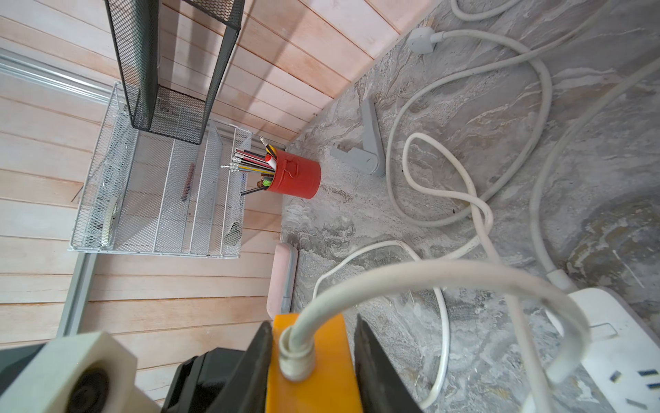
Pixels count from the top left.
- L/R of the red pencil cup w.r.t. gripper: left
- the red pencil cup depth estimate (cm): 52
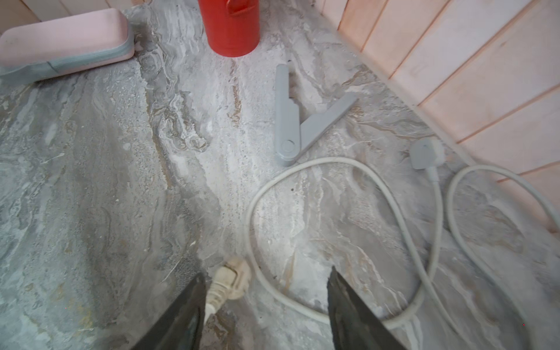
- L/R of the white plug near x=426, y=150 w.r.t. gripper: right
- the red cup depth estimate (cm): 28
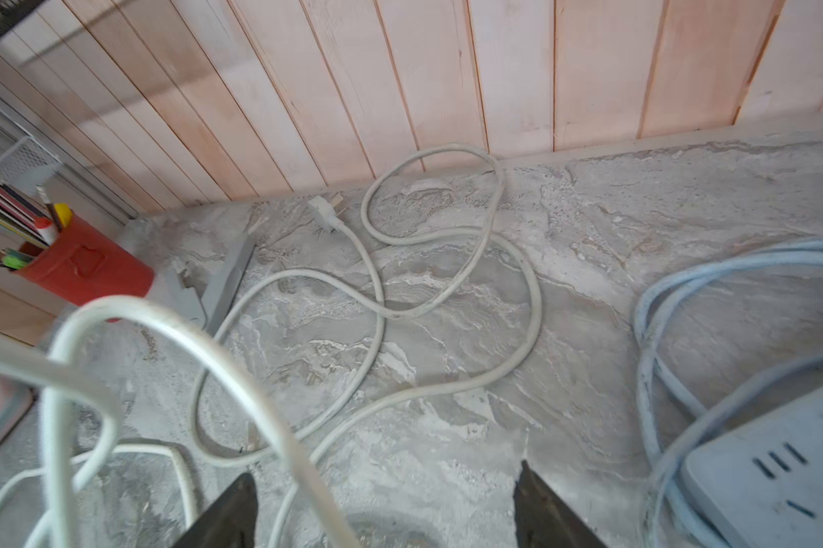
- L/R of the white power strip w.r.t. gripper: right
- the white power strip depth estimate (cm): 13
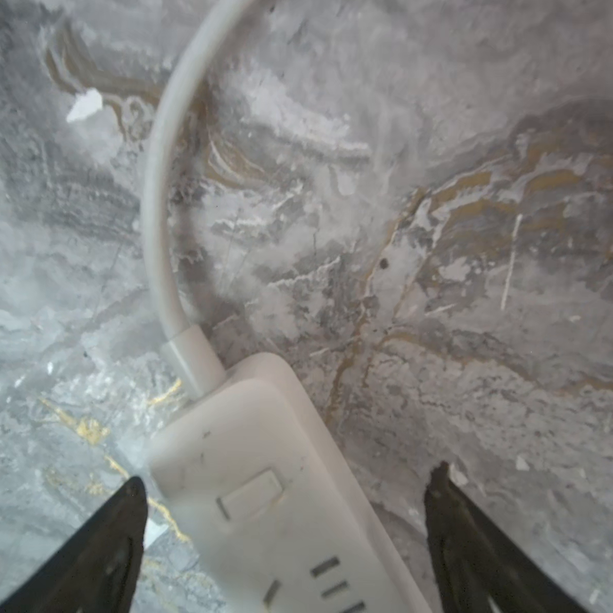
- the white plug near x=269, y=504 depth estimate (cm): 8
